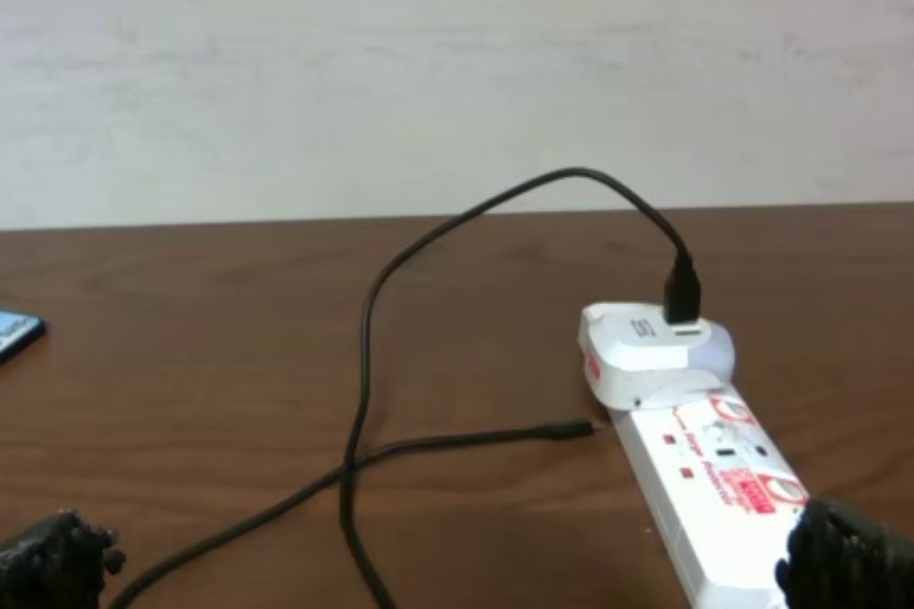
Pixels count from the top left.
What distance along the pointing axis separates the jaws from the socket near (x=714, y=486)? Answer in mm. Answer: 170
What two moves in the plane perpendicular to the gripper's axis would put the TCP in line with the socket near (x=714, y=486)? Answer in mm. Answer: 122 right; 115 down
